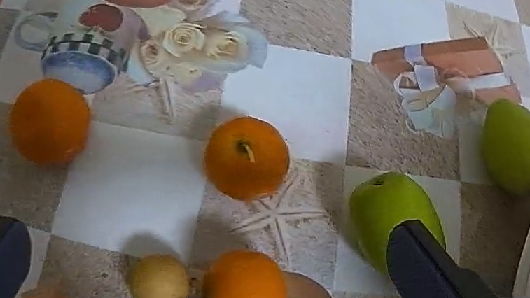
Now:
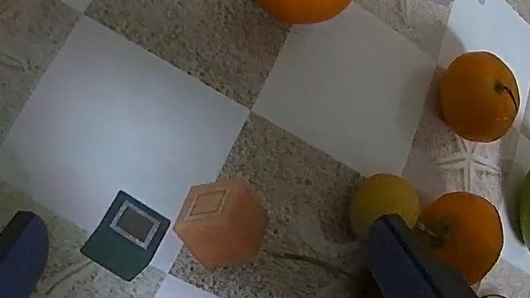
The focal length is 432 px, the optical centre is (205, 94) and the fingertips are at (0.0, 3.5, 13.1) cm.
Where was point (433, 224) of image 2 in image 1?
[208, 289]
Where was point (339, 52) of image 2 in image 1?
[111, 170]
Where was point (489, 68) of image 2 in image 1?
[229, 134]
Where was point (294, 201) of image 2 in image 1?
[96, 291]
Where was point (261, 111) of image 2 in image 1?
[57, 232]
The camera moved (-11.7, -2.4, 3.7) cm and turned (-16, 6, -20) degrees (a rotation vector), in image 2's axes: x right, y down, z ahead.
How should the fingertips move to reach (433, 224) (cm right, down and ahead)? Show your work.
Match in image 1: (208, 289)
Lens distortion: too large to triangulate
Depth by eye ≈ 13.2 cm
Right of the camera ≈ 8.0 cm
Down from the camera ≈ 4.6 cm
Offset = (right, down, depth) - fingertips = (8.0, 4.6, 13.2) - (0.0, 3.5, 13.1) = (8.0, 1.1, 0.1) cm
Would closing now pinch that exact spot? no
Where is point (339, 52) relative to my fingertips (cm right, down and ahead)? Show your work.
Match in image 1: (111, 170)
Lens distortion: small
With the camera's turn undone = (111, 170) rotated by (16, -6, 20) degrees = (63, 5)
Parallax in x = 63 - 339 = -276 px
Pixels from centre = 63 - 205 = -142 px
Depth = (focal length * move right - pixels from centre * move ahead) / parallax = (432 * (-11.7) - (-142) * 3.7) / (-276) = (-5054.4 - (-525.4)) / (-276) = -4529 / (-276) = 16.4 cm
Right of the camera ≈ 5.3 cm
Down from the camera ≈ -1.6 cm
Offset = (right, down, depth) - fingertips = (5.3, -1.6, 16.4) - (0.0, 3.5, 13.1) = (5.3, -5.1, 3.3) cm
Would closing now pinch that exact spot? no
